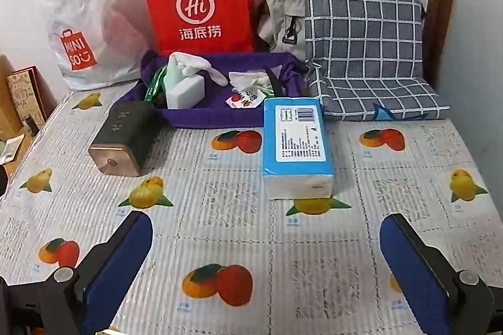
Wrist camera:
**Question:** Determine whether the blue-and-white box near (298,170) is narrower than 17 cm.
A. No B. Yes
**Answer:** B.

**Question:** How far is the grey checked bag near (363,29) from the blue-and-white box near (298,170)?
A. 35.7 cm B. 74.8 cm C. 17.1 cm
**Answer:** A.

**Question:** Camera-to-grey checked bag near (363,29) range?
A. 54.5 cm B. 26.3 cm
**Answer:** A.

